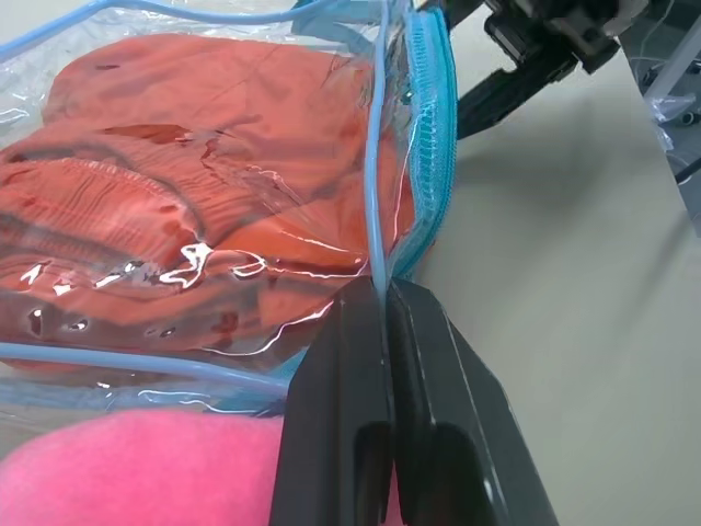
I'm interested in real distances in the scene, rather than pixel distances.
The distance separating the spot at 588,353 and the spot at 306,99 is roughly 147 mm.
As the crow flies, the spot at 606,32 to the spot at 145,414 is 232 mm.
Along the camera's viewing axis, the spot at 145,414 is 81 mm out.
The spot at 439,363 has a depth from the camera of 65 mm.
